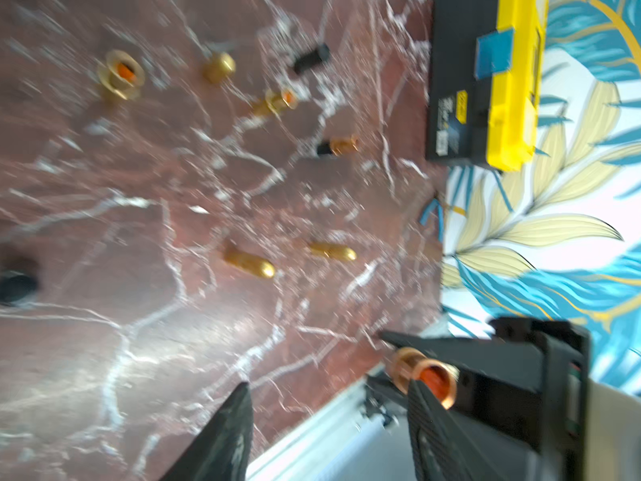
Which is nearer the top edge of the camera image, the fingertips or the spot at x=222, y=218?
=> the spot at x=222, y=218
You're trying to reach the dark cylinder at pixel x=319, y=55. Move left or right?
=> left
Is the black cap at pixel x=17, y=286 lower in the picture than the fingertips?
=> no
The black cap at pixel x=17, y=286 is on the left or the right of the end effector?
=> left
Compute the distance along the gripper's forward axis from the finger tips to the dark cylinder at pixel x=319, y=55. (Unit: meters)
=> 0.298 m
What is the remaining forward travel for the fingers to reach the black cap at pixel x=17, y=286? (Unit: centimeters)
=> 6.4 cm
